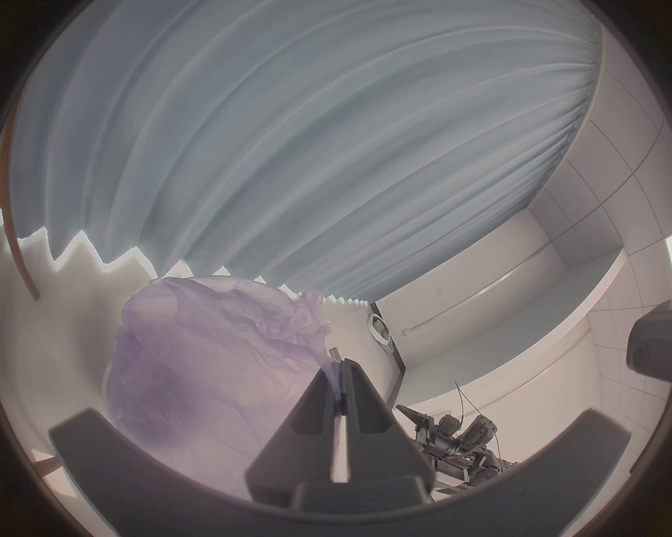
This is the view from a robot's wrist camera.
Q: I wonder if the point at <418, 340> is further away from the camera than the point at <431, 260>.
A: yes
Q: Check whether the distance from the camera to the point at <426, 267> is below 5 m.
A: yes
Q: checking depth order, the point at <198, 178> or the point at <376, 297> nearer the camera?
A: the point at <198, 178>
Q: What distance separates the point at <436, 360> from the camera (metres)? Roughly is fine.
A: ~1.9 m
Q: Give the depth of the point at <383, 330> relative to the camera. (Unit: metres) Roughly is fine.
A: ~2.2 m
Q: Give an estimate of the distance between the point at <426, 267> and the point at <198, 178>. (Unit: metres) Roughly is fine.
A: ~2.2 m
